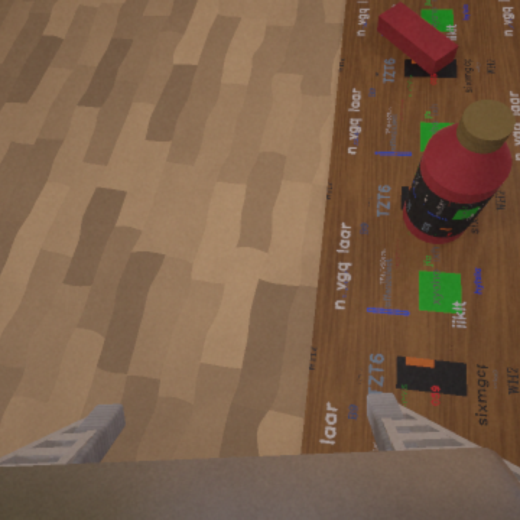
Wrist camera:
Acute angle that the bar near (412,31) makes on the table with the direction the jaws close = 56 degrees
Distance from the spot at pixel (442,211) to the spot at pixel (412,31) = 23.6cm
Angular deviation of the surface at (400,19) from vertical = 90 degrees
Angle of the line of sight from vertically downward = 23 degrees
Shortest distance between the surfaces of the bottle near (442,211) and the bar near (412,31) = 13.3cm
